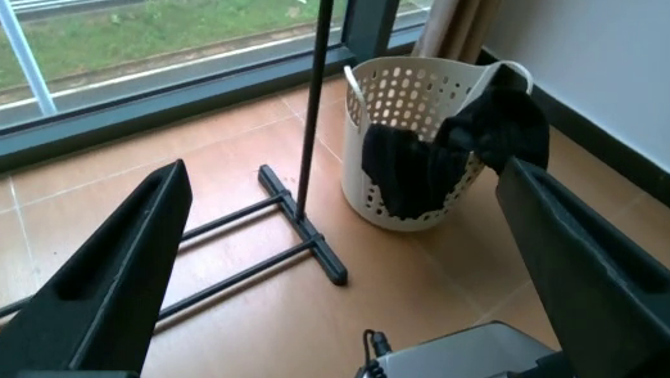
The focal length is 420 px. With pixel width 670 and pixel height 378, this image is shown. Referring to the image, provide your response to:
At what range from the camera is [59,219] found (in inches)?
39.03

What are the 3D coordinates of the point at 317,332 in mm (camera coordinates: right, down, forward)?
(-40, 306, 895)

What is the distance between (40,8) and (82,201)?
1.529 ft

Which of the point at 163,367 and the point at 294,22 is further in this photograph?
the point at 294,22

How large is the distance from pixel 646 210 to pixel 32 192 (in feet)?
5.700

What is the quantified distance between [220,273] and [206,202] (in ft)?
0.721

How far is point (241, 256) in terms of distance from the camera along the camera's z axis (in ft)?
3.262

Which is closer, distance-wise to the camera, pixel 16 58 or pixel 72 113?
pixel 16 58

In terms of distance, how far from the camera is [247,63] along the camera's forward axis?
1.389m

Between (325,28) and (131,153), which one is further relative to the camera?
(131,153)

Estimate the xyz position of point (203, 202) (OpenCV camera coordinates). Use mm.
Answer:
(-348, 35, 1087)

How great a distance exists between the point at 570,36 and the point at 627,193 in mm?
535

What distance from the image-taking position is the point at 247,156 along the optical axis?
1.228m

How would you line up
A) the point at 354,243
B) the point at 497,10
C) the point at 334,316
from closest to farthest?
the point at 334,316
the point at 354,243
the point at 497,10

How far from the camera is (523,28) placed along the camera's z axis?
4.992 ft

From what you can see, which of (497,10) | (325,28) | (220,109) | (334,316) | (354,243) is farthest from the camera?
(497,10)

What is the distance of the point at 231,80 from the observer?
4.430ft

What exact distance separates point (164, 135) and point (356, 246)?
0.664 m

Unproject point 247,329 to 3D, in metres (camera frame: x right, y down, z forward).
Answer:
(-0.188, 0.296, 0.876)

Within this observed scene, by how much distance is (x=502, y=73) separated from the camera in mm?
1073

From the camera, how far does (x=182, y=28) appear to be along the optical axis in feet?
3.885

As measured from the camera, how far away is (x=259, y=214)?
1091mm

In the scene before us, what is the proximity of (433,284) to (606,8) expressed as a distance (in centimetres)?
100.9
